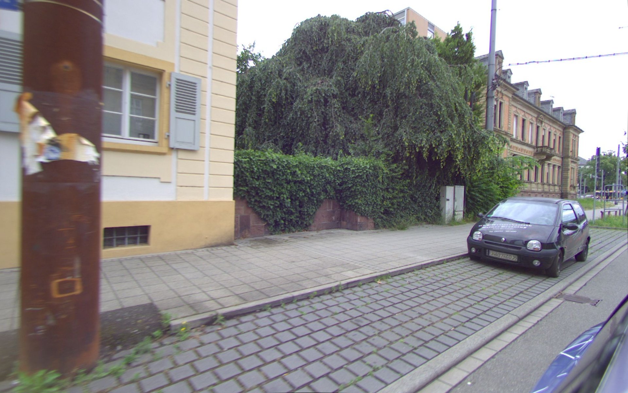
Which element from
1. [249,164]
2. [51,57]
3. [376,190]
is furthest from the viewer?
[376,190]

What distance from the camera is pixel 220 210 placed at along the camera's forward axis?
6.67 m

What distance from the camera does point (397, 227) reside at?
34.6 feet

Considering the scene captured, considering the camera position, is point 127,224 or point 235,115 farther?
point 235,115

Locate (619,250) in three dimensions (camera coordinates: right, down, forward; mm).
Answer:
(8659, 1553, 9080)

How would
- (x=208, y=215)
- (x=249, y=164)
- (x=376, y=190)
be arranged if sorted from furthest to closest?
(x=376, y=190) → (x=249, y=164) → (x=208, y=215)

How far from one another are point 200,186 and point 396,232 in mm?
5830

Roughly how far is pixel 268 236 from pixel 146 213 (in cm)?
298

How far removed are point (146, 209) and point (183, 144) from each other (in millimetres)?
1315

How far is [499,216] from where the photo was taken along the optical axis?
22.7 ft

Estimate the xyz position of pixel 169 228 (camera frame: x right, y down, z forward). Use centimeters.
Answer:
(-260, 64, 602)

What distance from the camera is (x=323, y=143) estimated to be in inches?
430

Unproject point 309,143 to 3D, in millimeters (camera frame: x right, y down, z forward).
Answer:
(-10, -1555, 10744)

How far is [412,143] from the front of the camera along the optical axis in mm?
10512

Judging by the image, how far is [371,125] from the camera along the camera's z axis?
11.6 meters

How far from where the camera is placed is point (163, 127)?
5.93 meters

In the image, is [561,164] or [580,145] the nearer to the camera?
[561,164]

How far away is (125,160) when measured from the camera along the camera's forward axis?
5.56 meters

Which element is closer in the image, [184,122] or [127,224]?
[127,224]

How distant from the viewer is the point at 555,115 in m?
41.9

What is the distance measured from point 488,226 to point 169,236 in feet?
20.6

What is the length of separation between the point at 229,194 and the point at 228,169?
50 centimetres

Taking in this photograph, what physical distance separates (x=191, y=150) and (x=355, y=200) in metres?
4.91
